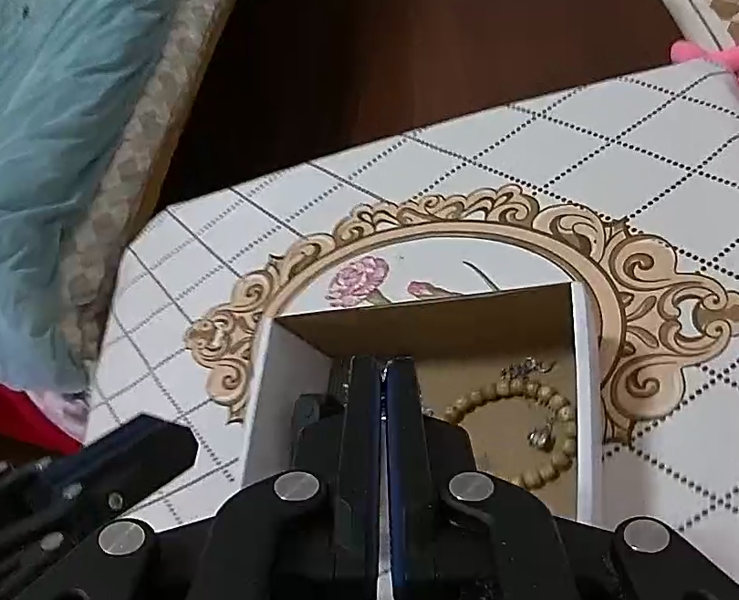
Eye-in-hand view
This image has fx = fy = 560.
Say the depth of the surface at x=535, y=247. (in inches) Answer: 13.8 inches
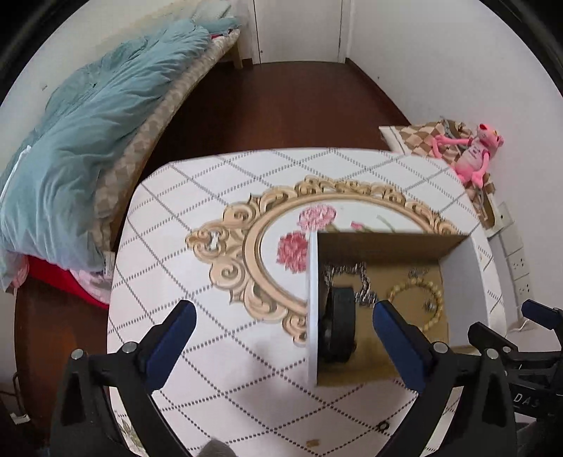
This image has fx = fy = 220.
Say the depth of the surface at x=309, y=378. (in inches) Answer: 4.9 inches
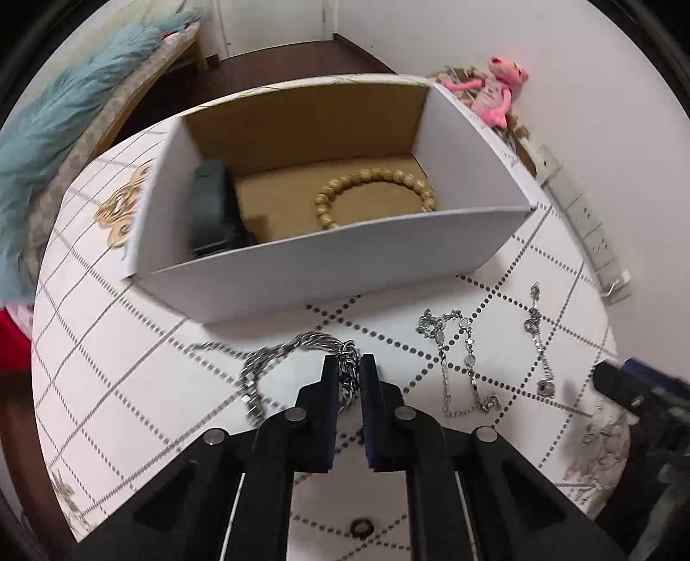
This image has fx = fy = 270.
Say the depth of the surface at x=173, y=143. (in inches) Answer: 4.4 inches
